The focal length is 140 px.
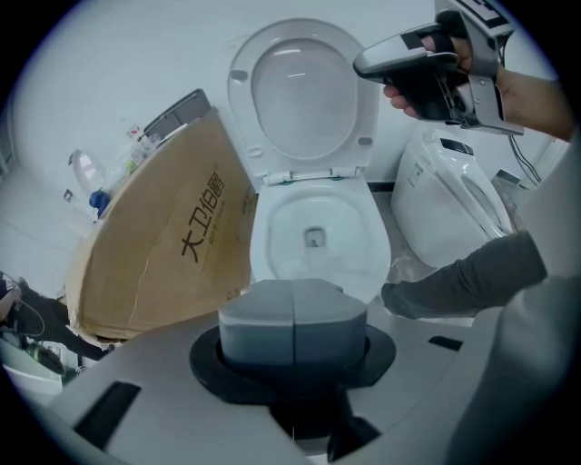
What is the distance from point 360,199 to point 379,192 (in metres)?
0.661

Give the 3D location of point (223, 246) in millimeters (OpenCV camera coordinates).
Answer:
(-259, 53, 500)

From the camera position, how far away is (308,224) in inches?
21.23

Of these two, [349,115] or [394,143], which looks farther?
[394,143]

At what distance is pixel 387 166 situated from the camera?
0.675m

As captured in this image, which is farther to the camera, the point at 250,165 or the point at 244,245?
the point at 244,245

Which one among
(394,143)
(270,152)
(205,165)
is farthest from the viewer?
(394,143)

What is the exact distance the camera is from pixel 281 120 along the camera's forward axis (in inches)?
11.51

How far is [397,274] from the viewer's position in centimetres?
60.6

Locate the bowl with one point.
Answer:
(363, 259)

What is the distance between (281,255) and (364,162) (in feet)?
1.272

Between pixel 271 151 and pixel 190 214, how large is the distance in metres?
0.301

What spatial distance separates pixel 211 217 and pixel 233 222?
0.144 metres

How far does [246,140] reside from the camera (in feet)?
1.048

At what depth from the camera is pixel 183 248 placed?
12.63 inches

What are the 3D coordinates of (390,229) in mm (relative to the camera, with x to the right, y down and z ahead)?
(607, -22, 723)

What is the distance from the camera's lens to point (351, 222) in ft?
1.390

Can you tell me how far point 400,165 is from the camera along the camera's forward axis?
22.52 inches
